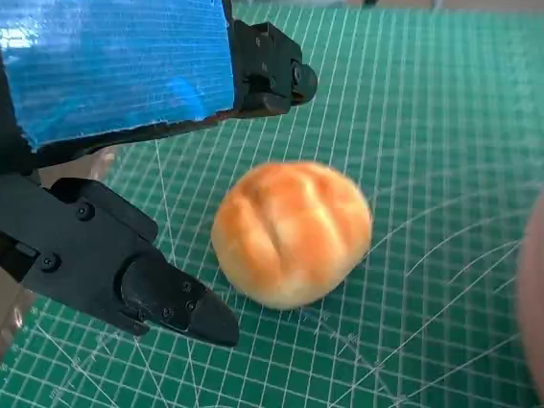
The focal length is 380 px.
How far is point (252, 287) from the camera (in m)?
0.168
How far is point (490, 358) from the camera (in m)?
0.167
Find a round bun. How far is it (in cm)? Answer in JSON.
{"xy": [293, 232], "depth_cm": 16.6}
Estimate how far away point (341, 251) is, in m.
0.167
